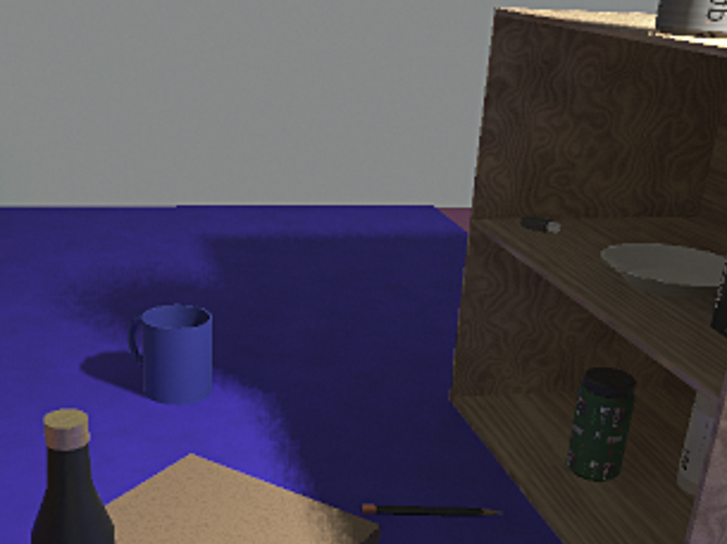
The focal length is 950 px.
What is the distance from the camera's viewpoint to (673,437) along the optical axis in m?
1.185

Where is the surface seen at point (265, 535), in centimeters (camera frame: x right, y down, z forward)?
(-9.4, 25.2, 88.6)

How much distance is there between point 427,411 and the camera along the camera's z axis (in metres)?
1.220

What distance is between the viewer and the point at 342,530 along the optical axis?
35.60 inches

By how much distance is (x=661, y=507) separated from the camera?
3.355ft

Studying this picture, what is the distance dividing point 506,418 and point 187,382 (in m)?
0.406

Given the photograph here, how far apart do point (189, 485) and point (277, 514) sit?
0.105m

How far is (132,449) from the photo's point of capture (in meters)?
1.067

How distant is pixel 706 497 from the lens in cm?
73.6

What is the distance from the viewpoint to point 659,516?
100.3cm

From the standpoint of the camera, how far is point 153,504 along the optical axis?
92.2 centimetres

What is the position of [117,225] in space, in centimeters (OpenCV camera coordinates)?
(-50.7, -9.5, 195.0)
